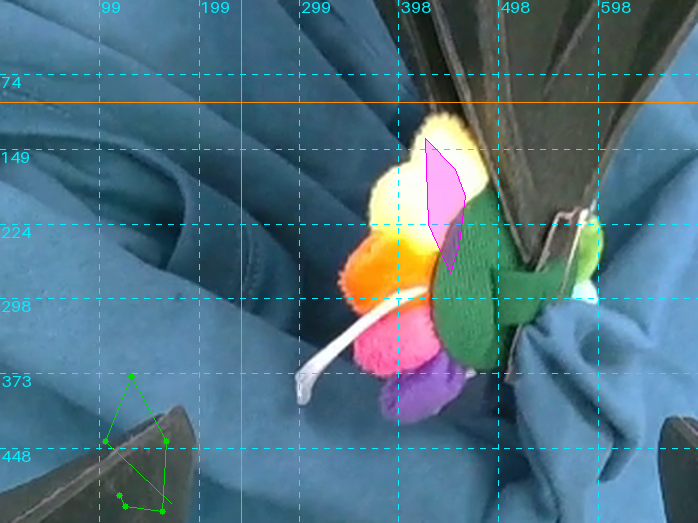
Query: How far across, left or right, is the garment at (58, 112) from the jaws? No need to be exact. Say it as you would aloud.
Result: left ten centimetres
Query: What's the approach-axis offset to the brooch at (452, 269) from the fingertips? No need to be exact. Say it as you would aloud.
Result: three centimetres
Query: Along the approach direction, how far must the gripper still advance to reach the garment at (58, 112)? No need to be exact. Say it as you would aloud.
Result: ten centimetres
